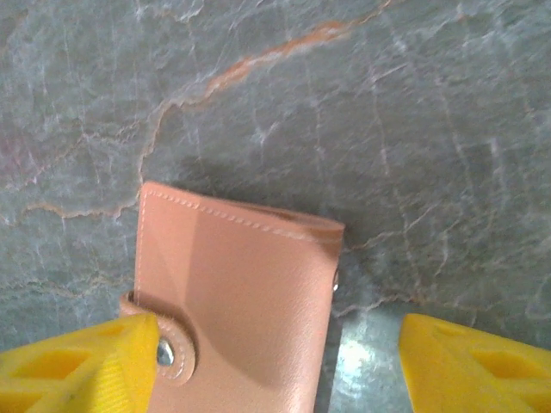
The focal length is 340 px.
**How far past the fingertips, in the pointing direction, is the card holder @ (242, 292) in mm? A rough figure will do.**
It's 8 millimetres.

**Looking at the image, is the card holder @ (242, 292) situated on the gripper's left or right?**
Left!

